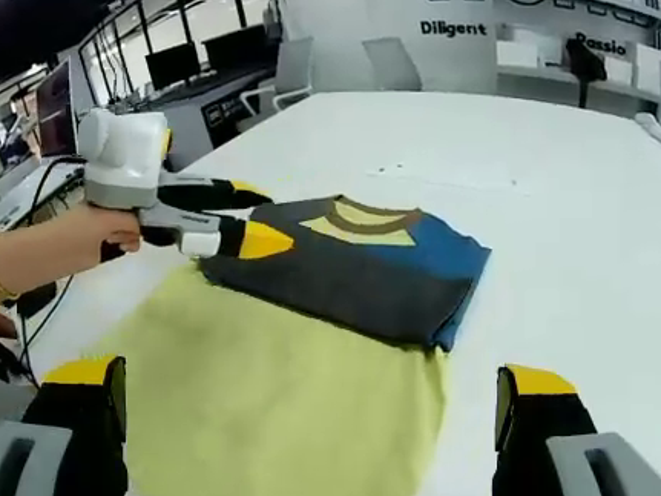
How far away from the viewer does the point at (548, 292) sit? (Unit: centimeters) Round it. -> 28 cm
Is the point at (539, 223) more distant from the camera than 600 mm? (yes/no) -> no
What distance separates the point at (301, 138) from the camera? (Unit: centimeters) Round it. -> 74 cm
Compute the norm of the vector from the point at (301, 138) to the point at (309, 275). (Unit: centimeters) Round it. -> 48 cm
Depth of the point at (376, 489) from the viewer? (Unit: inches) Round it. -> 7 in
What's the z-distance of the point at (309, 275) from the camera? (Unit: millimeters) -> 359 mm
